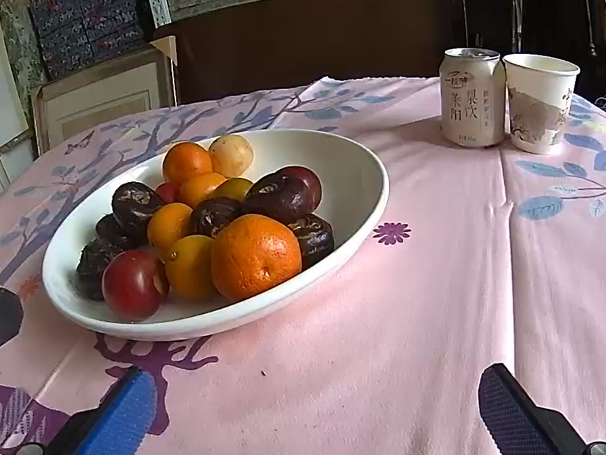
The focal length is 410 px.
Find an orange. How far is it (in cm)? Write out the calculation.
Pixel: (256, 254)
Endpoints: (211, 274), (292, 233)
Size in pixels = √((292 − 211)² + (274 − 233)²) = 91 px
Actual size ≈ 4.5 cm
Distance = focal length × actual size ÷ size in pixels = 410 × 4.5 ÷ 91 = 20.3 cm
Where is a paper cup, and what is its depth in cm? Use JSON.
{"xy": [540, 85], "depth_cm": 28.7}
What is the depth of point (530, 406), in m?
0.084
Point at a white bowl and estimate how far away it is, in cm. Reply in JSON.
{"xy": [354, 179], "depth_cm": 29.8}
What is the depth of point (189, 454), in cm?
16.3
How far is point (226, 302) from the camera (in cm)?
22.6
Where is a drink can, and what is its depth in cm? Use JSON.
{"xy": [471, 72], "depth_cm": 31.6}
